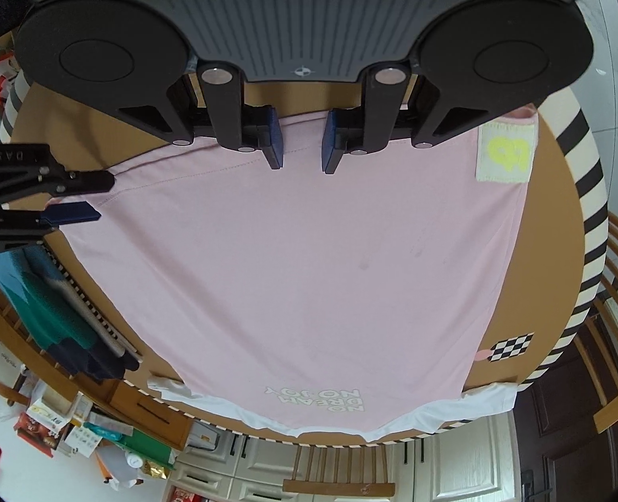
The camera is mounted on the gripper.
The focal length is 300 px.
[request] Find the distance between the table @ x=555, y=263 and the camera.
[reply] 194 mm
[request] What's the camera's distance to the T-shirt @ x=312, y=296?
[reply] 246 mm
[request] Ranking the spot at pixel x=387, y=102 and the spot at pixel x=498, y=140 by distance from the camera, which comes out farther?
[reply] the spot at pixel x=498, y=140
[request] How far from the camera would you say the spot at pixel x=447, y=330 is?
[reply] 256 mm
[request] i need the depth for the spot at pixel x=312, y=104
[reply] 148 mm
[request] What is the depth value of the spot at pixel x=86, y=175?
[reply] 165 mm
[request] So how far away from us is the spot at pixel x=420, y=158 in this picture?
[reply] 156 mm
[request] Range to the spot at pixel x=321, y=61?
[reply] 53 mm
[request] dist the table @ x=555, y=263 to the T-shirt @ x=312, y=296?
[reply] 222 mm
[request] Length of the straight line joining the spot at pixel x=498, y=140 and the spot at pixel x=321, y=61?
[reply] 136 mm
